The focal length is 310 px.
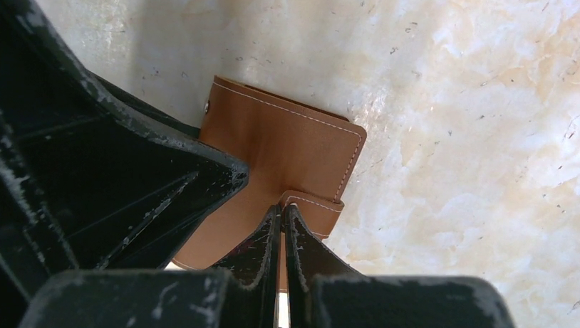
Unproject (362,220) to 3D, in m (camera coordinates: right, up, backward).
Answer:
(0.043, -0.034, -0.181)

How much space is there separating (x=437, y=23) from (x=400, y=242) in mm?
123

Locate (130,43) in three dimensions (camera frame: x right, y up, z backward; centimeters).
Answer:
(-7.7, 5.9, -14.9)

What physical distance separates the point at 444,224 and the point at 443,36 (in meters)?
0.106

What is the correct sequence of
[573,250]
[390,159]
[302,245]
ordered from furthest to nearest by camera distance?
[573,250], [390,159], [302,245]

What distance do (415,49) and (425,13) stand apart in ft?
0.054

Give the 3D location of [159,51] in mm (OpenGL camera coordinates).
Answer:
(-63, 55, -151)

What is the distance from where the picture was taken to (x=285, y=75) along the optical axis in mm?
156

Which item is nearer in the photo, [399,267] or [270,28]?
[270,28]

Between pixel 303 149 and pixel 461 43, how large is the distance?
9.6cm

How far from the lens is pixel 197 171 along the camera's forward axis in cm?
11.1

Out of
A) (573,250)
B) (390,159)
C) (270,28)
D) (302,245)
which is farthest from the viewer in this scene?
(573,250)

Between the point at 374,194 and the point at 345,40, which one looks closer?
the point at 345,40

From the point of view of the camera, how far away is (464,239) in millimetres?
187

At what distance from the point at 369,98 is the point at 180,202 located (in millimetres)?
106

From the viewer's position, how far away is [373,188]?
0.175 m

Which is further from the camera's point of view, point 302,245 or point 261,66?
point 261,66

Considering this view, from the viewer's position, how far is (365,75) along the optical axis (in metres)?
0.157

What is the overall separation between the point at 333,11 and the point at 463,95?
0.265 ft

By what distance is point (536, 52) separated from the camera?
0.508ft

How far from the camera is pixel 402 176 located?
0.569 feet

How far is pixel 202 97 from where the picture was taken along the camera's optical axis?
6.22 inches

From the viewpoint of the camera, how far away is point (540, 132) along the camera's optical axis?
167mm
